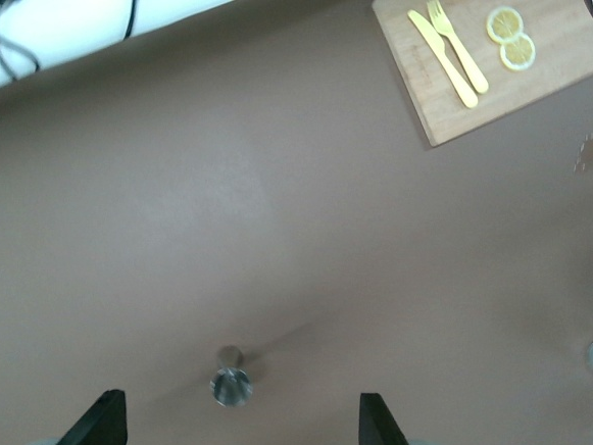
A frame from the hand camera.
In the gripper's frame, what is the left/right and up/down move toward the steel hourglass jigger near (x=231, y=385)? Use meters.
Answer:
Left by 0.038 meters, then down by 0.133 meters
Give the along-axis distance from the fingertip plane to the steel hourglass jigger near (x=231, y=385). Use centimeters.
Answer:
31.0 centimeters
